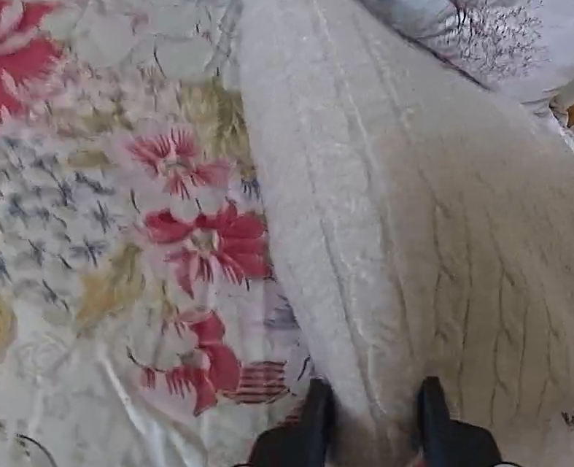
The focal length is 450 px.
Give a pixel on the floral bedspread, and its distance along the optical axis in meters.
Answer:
(16, 246), 0.111 meters

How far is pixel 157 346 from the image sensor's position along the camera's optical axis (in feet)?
0.392

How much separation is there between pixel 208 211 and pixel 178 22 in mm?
107

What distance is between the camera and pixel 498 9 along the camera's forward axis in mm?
305

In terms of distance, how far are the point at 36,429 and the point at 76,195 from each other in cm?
6.9

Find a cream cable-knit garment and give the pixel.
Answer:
(417, 217)

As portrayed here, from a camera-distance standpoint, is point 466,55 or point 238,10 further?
point 466,55

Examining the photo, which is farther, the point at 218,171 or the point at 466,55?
the point at 466,55

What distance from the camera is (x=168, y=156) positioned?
15.6 cm

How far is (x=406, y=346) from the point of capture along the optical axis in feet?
0.374

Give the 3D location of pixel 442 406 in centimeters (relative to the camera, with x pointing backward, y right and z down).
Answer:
(-9.8, 3.7, 4.2)

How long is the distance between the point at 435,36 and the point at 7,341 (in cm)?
36.3

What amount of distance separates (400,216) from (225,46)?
0.424ft

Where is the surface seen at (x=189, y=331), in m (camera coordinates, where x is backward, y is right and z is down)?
(-0.127, -0.029, 0.028)

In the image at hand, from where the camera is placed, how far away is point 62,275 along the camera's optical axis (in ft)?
0.378

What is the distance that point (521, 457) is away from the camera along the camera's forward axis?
0.167m

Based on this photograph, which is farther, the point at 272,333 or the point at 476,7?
the point at 476,7

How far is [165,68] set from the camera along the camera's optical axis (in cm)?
17.7

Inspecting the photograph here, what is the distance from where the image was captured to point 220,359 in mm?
127
